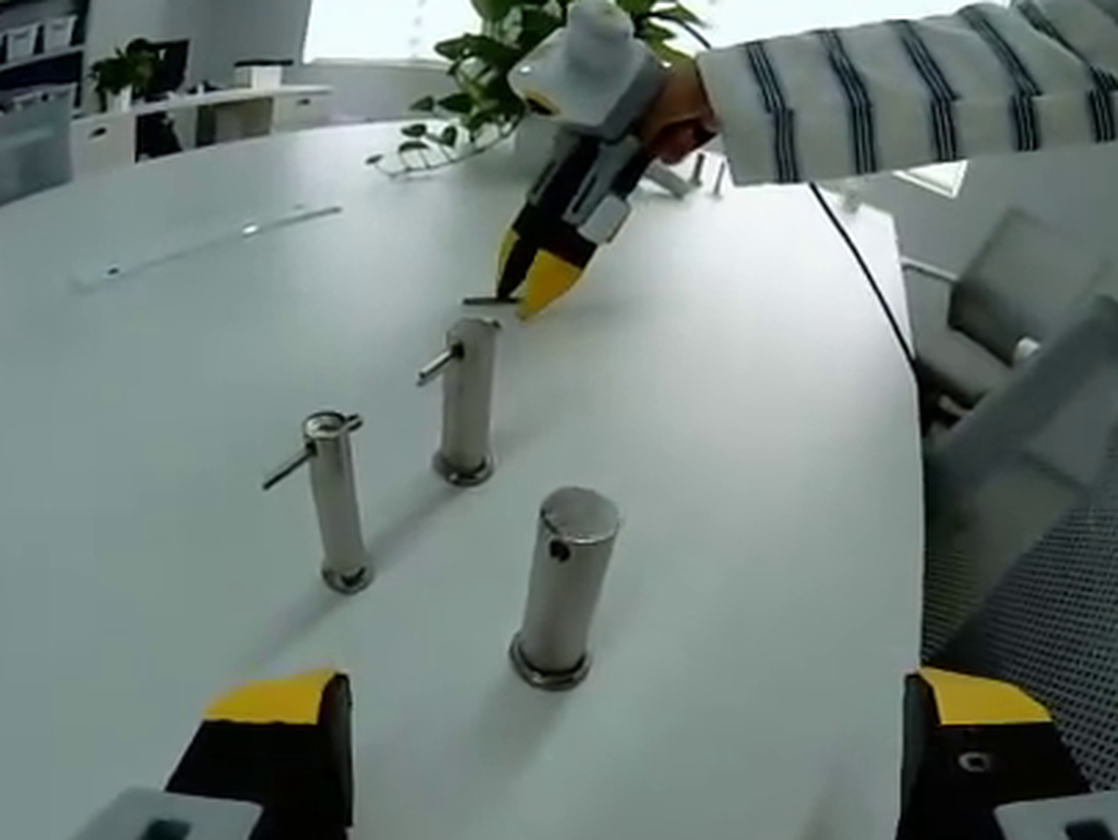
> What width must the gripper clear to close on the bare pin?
1.9 cm
